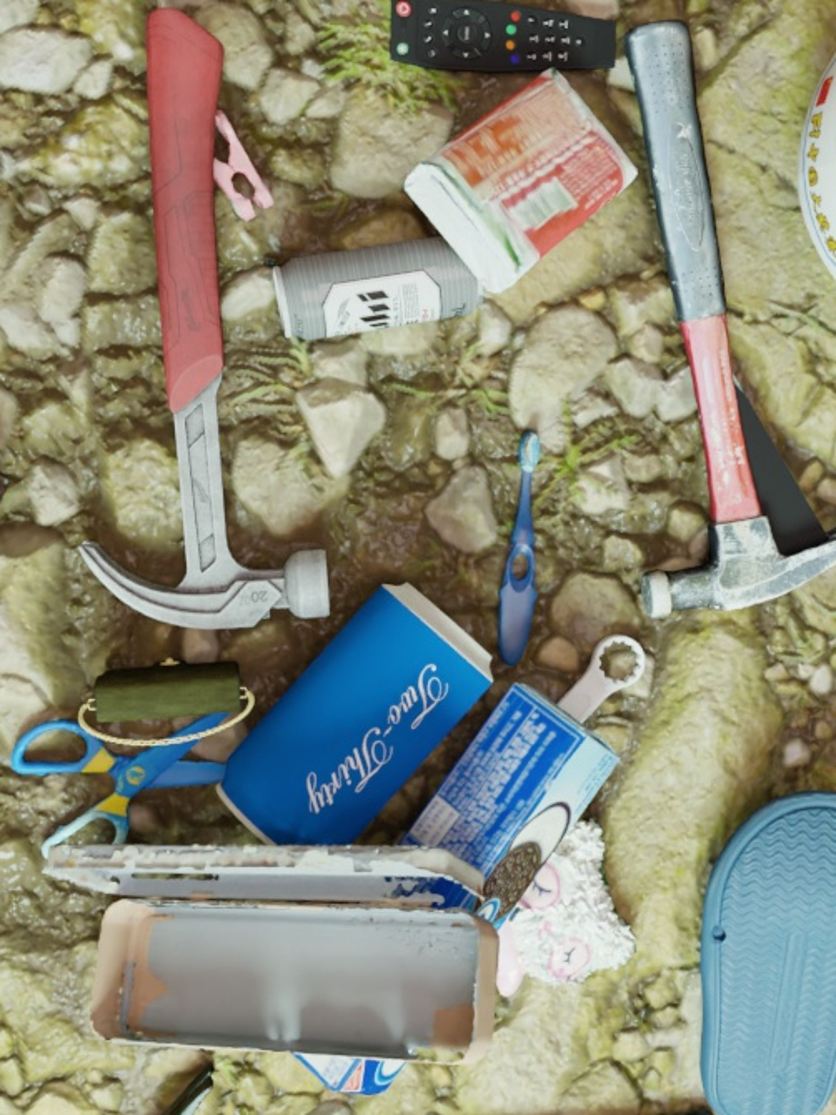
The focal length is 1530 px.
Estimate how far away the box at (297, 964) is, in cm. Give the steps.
Edges: (98, 953), (496, 953)
Actual size ≈ 19.6 cm
Size in the image = 496 - 98 = 398 px
Depth = focal length · actual size / size in the image = 1530 · 19.6 / 398 = 75.3 cm
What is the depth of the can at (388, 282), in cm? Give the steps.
Edges: (277, 303), (473, 274)
Actual size ≈ 10.6 cm
Size in the image = √((473 - 277)² + (303 - 274)²) = 198 px
Depth = focal length · actual size / size in the image = 1530 · 10.6 / 198 = 81.9 cm
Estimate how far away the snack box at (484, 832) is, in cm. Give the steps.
Edges: (570, 715), (313, 1076)
Actual size ≈ 23.6 cm
Size in the image = √((570 - 313)² + (1076 - 715)²) = 443 px
Depth = focal length · actual size / size in the image = 1530 · 23.6 / 443 = 81.5 cm
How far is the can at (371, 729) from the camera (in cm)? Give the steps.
Edges: (449, 617), (258, 836)
Actual size ≈ 15.3 cm
Size in the image = √((449 - 258)² + (836 - 617)²) = 291 px
Depth = focal length · actual size / size in the image = 1530 · 15.3 / 291 = 80.4 cm
